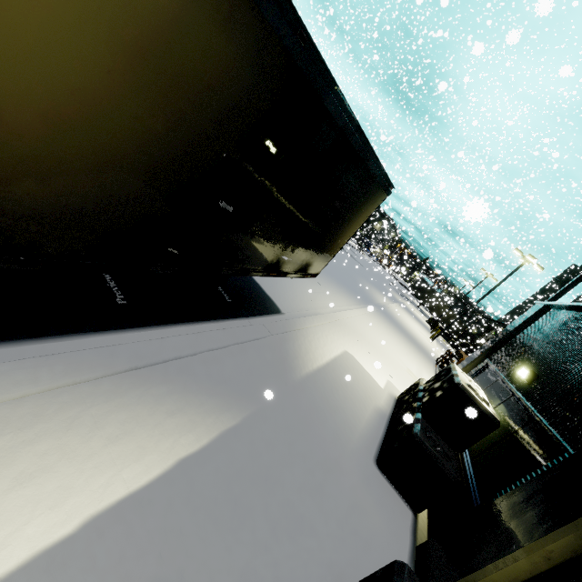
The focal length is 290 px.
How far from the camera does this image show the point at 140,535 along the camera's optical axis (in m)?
2.24

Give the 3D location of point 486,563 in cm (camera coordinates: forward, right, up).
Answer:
(320, 215, -299)

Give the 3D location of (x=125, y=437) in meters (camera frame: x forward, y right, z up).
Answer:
(2.70, -1.54, -1.36)

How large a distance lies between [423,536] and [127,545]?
4.54m

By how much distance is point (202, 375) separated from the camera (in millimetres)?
3938

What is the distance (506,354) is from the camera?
29.0 feet

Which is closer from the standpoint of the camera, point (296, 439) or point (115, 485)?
point (115, 485)

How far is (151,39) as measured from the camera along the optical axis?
6.12 ft

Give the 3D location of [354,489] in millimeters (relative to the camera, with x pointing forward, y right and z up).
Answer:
(4297, 933, -2934)

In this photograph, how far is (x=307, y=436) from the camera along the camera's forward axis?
4.48 meters

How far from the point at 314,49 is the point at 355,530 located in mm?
5448

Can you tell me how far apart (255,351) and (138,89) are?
4.11 metres

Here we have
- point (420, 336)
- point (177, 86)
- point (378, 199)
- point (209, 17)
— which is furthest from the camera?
point (420, 336)

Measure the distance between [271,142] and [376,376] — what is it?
7.57m

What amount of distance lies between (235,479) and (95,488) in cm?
136

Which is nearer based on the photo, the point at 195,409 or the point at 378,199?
the point at 195,409

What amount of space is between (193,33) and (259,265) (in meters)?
3.38

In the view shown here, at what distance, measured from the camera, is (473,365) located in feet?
32.9

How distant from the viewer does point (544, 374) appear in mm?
6160

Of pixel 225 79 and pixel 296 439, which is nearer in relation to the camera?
pixel 225 79

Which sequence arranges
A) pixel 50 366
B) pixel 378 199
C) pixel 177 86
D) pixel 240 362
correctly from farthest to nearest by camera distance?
pixel 378 199 → pixel 240 362 → pixel 50 366 → pixel 177 86

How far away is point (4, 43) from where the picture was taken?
149 cm

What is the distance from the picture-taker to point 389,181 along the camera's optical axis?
6.29 metres
